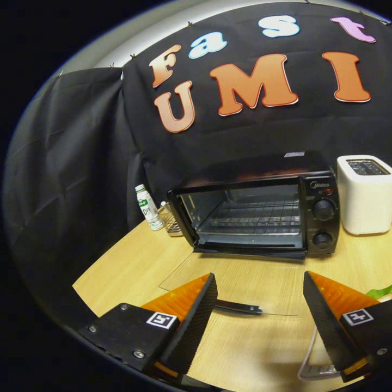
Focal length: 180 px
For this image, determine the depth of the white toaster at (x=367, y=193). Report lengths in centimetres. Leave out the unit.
21.1

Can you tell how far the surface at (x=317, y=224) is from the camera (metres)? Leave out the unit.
0.230

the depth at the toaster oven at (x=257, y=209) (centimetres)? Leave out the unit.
46.9

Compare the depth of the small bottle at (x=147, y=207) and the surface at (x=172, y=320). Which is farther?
small bottle at (x=147, y=207)

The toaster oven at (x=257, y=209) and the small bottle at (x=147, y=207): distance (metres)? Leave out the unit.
0.374

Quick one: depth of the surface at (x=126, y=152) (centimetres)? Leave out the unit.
106.3

